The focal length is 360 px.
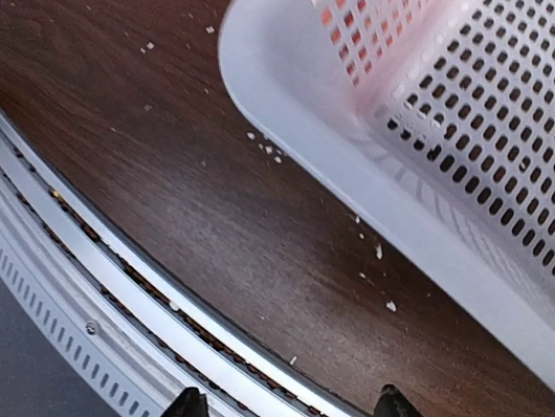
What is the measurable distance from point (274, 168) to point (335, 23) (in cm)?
10.4

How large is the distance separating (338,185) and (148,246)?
0.584 ft

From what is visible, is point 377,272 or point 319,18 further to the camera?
point 377,272

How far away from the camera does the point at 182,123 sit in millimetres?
239

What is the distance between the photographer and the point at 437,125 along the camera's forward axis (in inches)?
7.66

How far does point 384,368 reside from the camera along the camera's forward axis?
0.198 m

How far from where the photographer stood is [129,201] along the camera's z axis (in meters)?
0.247

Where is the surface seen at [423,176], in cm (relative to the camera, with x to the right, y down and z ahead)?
(8.3, -1.8, 19.0)

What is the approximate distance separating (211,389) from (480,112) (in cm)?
25.6

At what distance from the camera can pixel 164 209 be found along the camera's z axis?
23.9 cm

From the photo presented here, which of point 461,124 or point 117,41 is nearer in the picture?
point 461,124

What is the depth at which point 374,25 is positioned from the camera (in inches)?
6.20

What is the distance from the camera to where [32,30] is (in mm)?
298

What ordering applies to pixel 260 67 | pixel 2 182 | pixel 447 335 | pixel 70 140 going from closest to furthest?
pixel 260 67, pixel 447 335, pixel 70 140, pixel 2 182

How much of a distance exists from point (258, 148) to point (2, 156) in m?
0.284

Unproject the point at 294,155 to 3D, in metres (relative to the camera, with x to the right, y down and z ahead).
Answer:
(0.005, -0.016, 0.108)

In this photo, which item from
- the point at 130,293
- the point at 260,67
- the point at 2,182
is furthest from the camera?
the point at 2,182

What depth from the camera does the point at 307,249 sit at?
213mm

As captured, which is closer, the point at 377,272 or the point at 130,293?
the point at 377,272

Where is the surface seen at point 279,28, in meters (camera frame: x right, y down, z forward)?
(0.000, -0.064, 0.115)

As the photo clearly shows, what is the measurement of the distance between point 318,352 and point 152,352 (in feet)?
0.401

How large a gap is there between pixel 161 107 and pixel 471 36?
221mm

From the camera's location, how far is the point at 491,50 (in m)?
0.186
